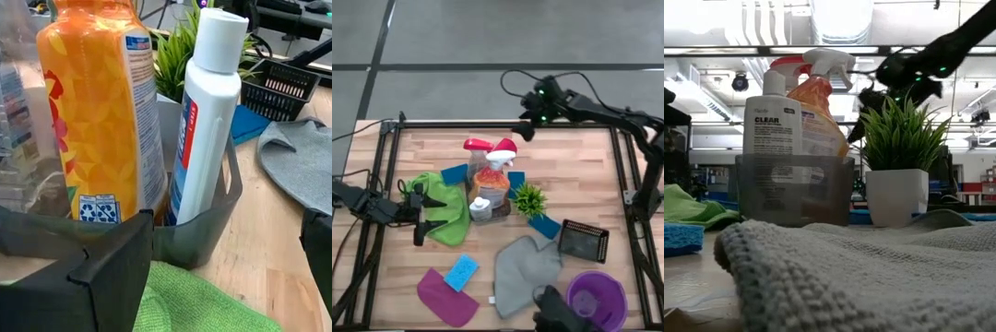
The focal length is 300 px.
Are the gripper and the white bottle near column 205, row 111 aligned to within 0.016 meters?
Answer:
No.
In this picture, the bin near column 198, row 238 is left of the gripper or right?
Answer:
Left.
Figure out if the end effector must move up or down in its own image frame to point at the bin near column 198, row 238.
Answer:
Down.
